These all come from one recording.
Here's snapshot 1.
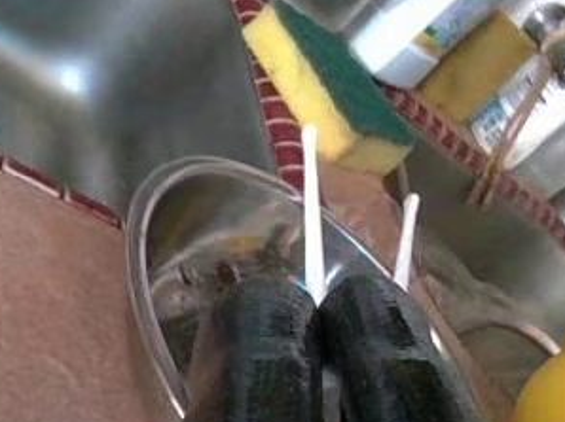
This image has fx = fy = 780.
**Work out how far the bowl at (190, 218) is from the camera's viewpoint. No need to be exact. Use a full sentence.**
The estimated depth of the bowl at (190, 218) from the camera is 23 cm.

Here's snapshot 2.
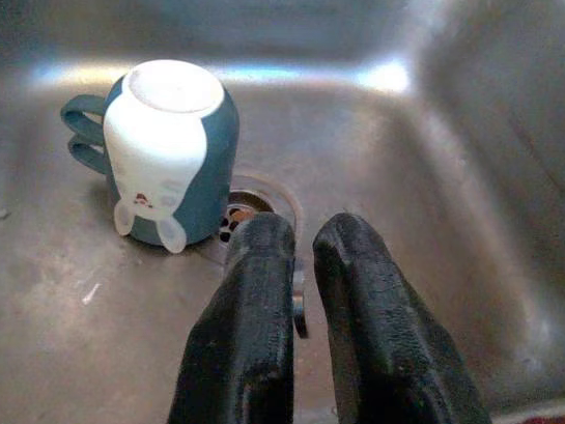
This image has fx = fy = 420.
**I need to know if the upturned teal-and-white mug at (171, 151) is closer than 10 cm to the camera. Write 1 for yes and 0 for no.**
0

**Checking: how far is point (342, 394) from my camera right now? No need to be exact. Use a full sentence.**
Point (342, 394) lies at roughly 7 cm from the camera.

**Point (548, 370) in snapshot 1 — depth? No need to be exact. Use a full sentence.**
Point (548, 370) in snapshot 1 lies at roughly 27 cm from the camera.

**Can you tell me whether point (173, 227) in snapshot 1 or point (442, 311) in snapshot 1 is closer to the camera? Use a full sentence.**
Measured from the camera, the closer of point (173, 227) in snapshot 1 and point (442, 311) in snapshot 1 is point (173, 227) in snapshot 1.

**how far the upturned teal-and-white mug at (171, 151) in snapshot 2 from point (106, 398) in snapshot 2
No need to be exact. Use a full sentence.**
The upturned teal-and-white mug at (171, 151) in snapshot 2 and point (106, 398) in snapshot 2 are 14 cm apart.

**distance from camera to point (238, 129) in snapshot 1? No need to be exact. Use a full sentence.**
Point (238, 129) in snapshot 1 is at a depth of 42 cm.

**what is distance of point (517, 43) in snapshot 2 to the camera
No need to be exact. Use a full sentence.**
Looking through the camera, point (517, 43) in snapshot 2 is about 29 cm away.

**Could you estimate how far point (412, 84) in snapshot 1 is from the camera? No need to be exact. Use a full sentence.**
The image puts point (412, 84) in snapshot 1 at a depth of 61 cm.

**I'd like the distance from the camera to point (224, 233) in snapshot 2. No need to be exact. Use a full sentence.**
Along the camera's viewing axis, point (224, 233) in snapshot 2 is 29 cm out.

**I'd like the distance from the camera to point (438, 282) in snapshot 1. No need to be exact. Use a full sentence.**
Looking through the camera, point (438, 282) in snapshot 1 is about 67 cm away.

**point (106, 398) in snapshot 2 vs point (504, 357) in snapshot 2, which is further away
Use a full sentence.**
From the camera's viewpoint, the farther of point (106, 398) in snapshot 2 and point (504, 357) in snapshot 2 is point (504, 357) in snapshot 2.

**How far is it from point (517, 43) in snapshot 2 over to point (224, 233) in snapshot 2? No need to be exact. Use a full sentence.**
The Euclidean distance from point (517, 43) in snapshot 2 to point (224, 233) in snapshot 2 measures 25 cm.

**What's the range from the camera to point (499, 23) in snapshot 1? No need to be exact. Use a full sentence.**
The camera's distance to point (499, 23) in snapshot 1 comes out to 65 cm.

